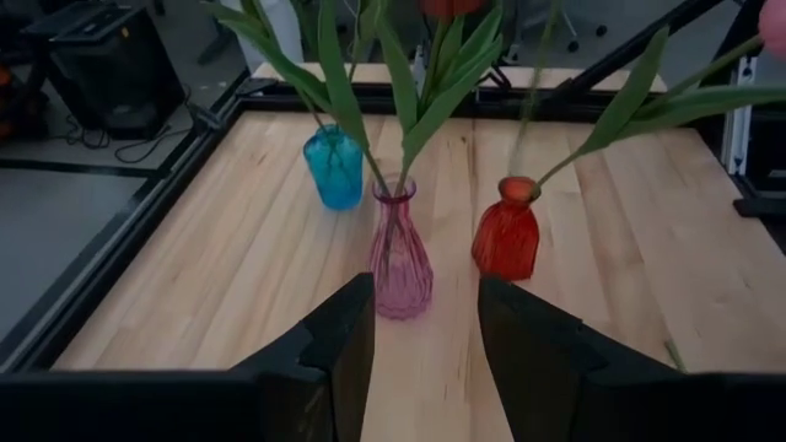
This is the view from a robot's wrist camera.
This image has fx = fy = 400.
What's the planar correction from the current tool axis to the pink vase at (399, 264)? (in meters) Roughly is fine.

left 0.01 m and down 0.10 m

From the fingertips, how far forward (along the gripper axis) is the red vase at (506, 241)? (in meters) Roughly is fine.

approximately 0.25 m

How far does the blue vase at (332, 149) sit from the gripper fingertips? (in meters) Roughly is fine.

approximately 0.37 m

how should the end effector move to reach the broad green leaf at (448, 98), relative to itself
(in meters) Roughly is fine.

right 0.02 m, up 0.05 m and forward 0.13 m

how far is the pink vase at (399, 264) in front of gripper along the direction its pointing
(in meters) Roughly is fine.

approximately 0.23 m

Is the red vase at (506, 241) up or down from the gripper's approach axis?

down

